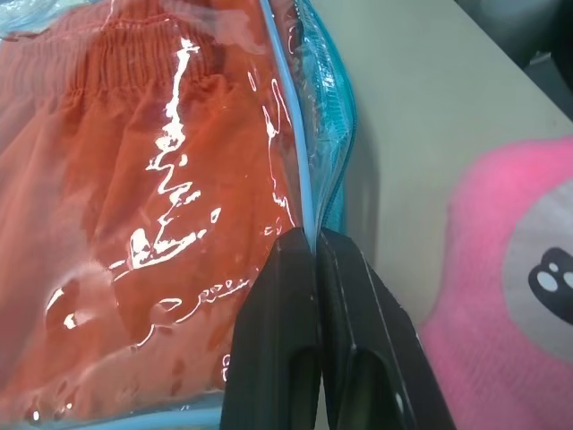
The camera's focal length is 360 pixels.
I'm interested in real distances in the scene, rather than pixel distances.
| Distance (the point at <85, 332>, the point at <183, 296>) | 33 millimeters. |
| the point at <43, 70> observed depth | 148 millimeters. |
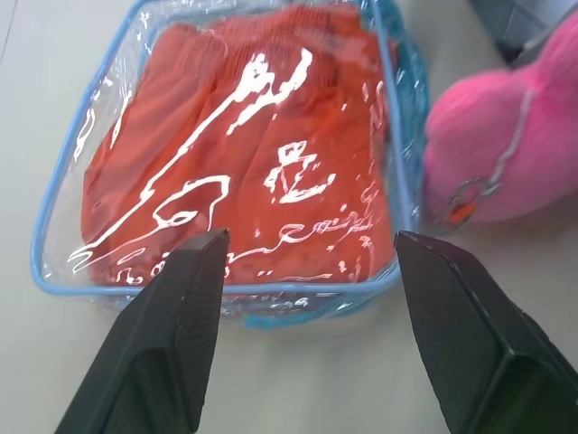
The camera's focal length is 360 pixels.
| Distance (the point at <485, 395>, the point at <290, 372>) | 133 millimeters. |
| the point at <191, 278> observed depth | 71 millimeters. |
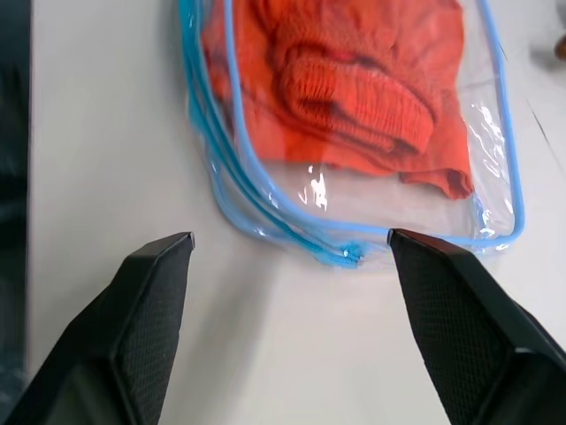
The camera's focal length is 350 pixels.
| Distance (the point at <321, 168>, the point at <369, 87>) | 49 millimeters. |
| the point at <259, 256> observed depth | 171 millimeters. |
